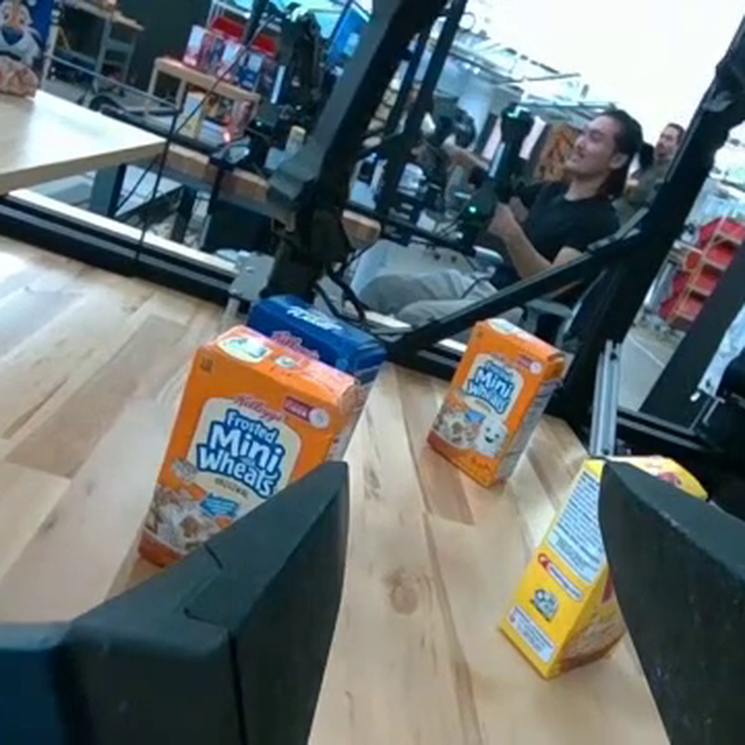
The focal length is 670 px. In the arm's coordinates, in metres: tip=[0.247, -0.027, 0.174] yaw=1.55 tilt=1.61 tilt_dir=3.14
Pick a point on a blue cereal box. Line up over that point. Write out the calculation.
Blue cereal box: pixel (286, 319)
Going straight down, the gripper lands: below the picture
Error right in the picture ≈ -0.072 m
Error up in the picture ≈ 0.276 m
Picture right, in the arm's axes = (cos(yaw), sin(yaw)) = (cos(1.55), sin(1.55)) = (0.021, 1.000)
Picture up, in the arm's axes = (-sin(yaw), cos(yaw)) = (-1.000, 0.021)
Move = error right × picture right + error up × picture up = -0.072 × (0.021, 1.000) + 0.276 × (-1.000, 0.021) = (-0.278, -0.066) m
Goal = tip + move = (0.247, -0.027) + (-0.278, -0.066) = (-0.031, -0.093) m
Length of the move = √((-0.278)² + (-0.066)²) = 0.286 m
Lined up to begin with (within 0.02 m)? 0.286 ≥ 0.02, so no
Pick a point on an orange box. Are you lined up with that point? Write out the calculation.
Orange box: pixel (512, 365)
Going straight down, the gripper lands: below the picture
Error right in the picture ≈ 0.095 m
Error up in the picture ≈ 0.432 m
Picture right, in the arm's axes = (cos(yaw), sin(yaw)) = (cos(1.55), sin(1.55)) = (0.021, 1.000)
Picture up, in the arm's axes = (-sin(yaw), cos(yaw)) = (-1.000, 0.021)
Move = error right × picture right + error up × picture up = 0.095 × (0.021, 1.000) + 0.432 × (-1.000, 0.021) = (-0.430, 0.104) m
Goal = tip + move = (0.247, -0.027) + (-0.430, 0.104) = (-0.183, 0.077) m
Length of the move = √((-0.430)² + 0.104²) = 0.442 m
Lined up (within 0.02 m)? 0.442 ≥ 0.02, so no
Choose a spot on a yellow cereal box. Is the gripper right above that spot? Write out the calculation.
Yellow cereal box: pixel (563, 623)
Going straight down, the gripper lands: below the picture
Error right in the picture ≈ 0.130 m
Error up in the picture ≈ 0.214 m
Picture right, in the arm's axes = (cos(yaw), sin(yaw)) = (cos(1.55), sin(1.55)) = (0.021, 1.000)
Picture up, in the arm's axes = (-sin(yaw), cos(yaw)) = (-1.000, 0.021)
Move = error right × picture right + error up × picture up = 0.130 × (0.021, 1.000) + 0.214 × (-1.000, 0.021) = (-0.211, 0.134) m
Goal = tip + move = (0.247, -0.027) + (-0.211, 0.134) = (0.036, 0.107) m
Length of the move = √((-0.211)² + 0.134²) = 0.250 m
Lined up (within 0.02 m)? 0.250 ≥ 0.02, so no
